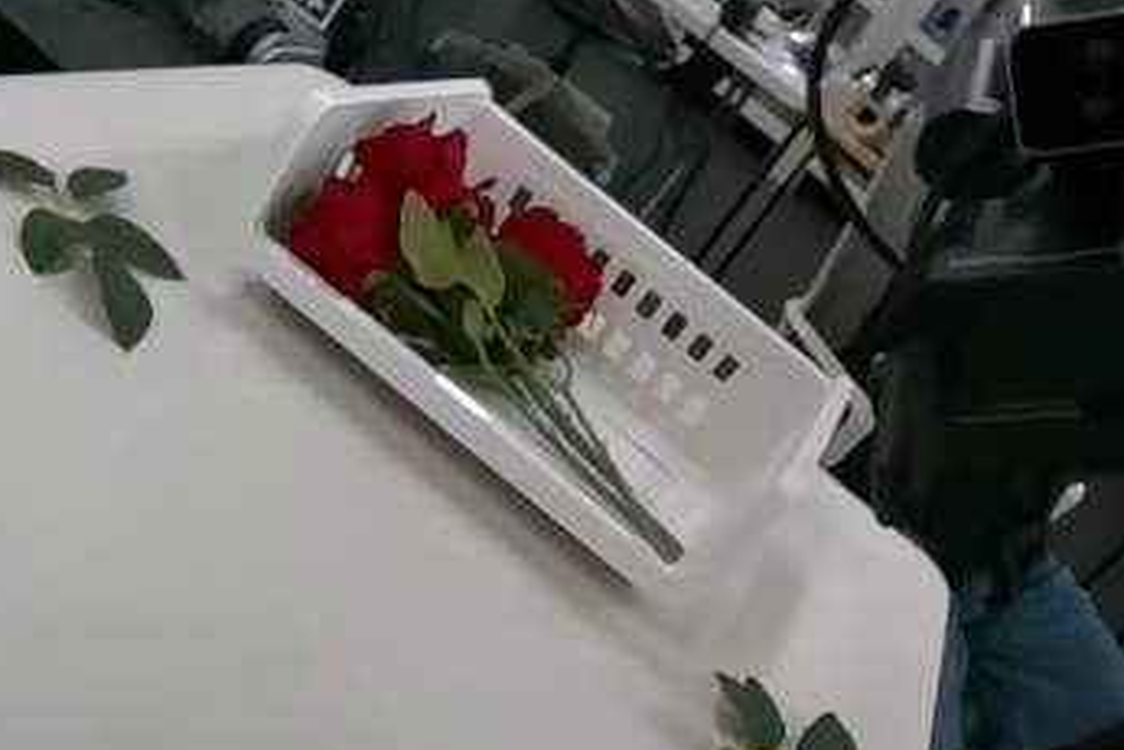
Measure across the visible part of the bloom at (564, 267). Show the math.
Physical size ≈ 8.2 cm
Endpoints: (520, 212), (591, 300)
Size in pixels = sqrt((591 - 520)^2 + (300 - 212)^2) = 113 px
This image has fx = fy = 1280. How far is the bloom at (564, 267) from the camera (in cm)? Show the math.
Distance from the camera = focal length * physical size / size in pixels = 1280 * 8.2 / 113 = 92.9 cm
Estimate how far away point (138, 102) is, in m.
0.870
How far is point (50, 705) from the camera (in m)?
0.470
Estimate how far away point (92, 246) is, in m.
0.699
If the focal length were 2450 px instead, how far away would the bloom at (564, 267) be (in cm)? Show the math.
Distance from the camera = focal length * physical size / size in pixels = 2450 * 8.2 / 113 = 177.8 cm
